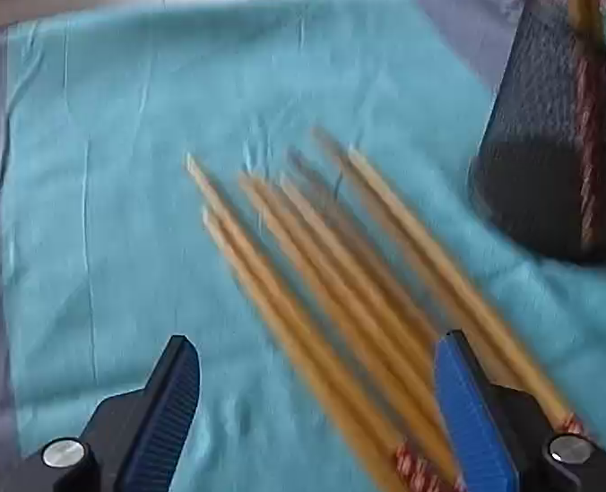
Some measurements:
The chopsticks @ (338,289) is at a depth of 195 mm.
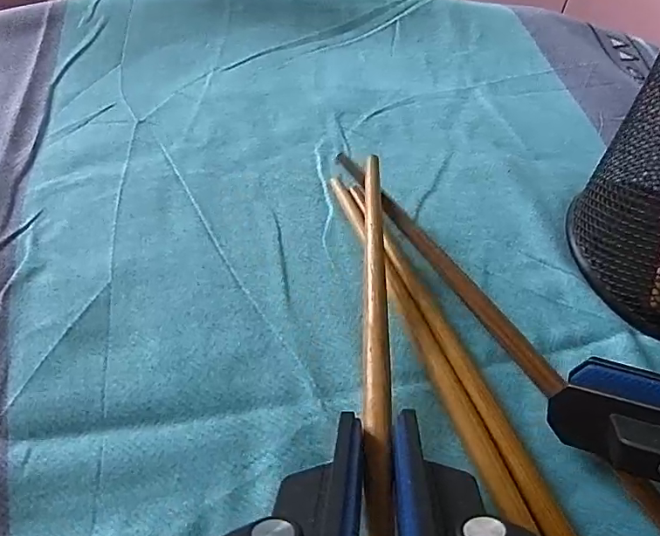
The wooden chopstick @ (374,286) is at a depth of 149 mm.
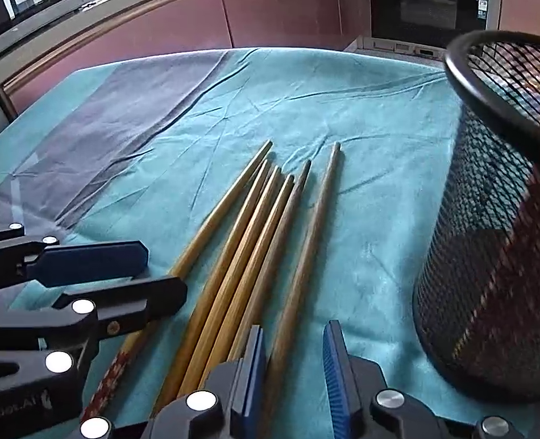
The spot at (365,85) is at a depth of 247 mm.
